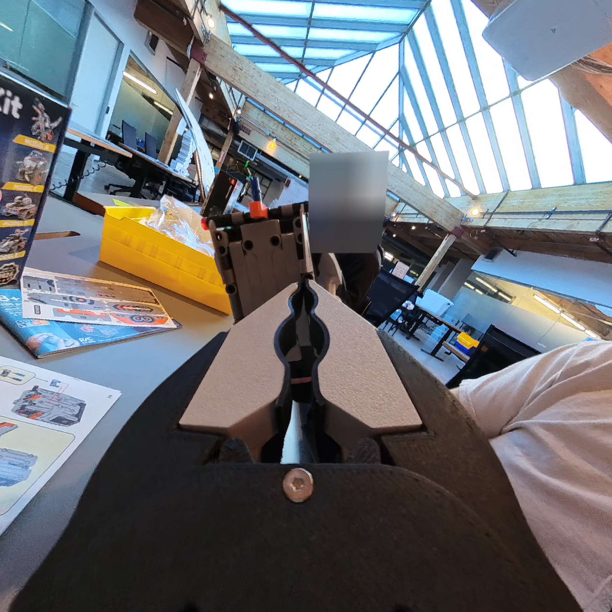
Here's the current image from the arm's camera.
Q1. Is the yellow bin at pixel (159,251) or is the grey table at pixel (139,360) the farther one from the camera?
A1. the yellow bin

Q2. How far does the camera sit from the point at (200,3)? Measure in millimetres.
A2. approximately 4528 mm

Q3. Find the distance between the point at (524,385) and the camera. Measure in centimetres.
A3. approximately 35.1 cm

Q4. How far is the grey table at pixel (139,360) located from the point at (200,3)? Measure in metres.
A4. approximately 7.043 m

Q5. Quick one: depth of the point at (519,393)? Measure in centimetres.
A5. approximately 35.1 cm

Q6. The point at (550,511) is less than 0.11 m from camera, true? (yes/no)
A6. no

